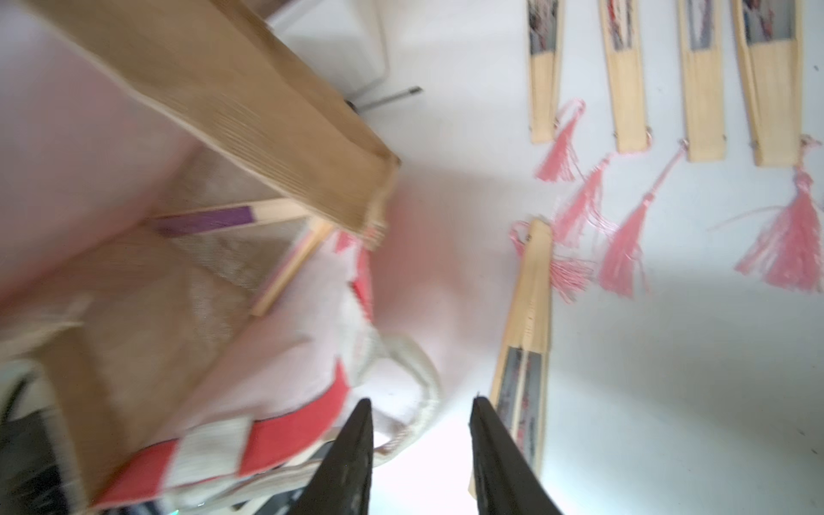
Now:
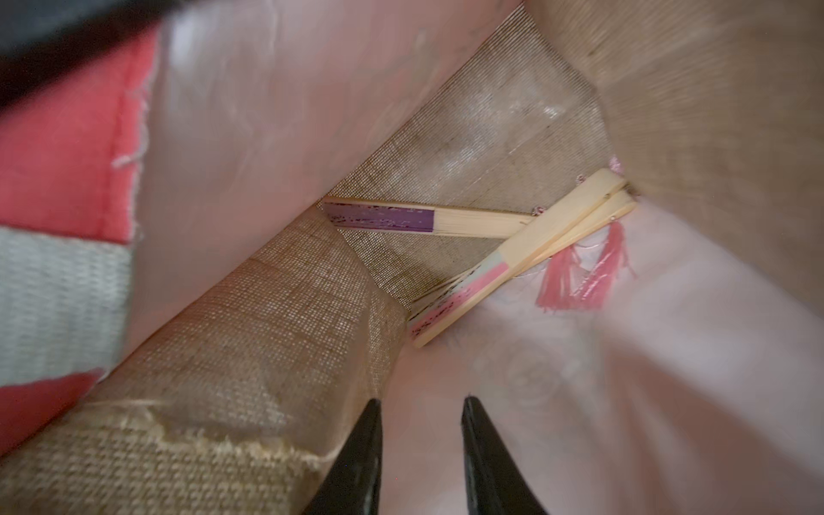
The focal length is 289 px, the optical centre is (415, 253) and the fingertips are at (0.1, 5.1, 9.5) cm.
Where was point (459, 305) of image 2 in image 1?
[278, 283]
